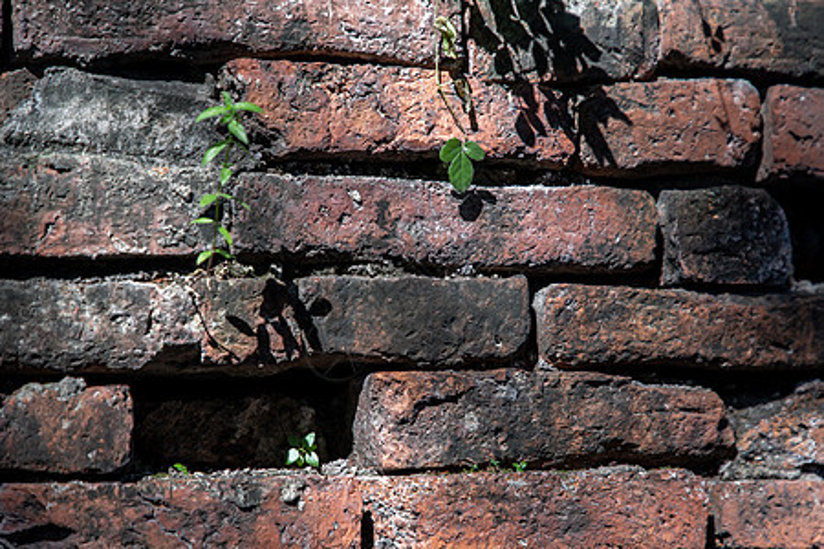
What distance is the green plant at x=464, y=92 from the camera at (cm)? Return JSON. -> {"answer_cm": 63.4}
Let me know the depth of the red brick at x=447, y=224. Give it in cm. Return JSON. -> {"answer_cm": 62.7}
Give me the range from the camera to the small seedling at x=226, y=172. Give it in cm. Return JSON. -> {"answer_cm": 59.4}
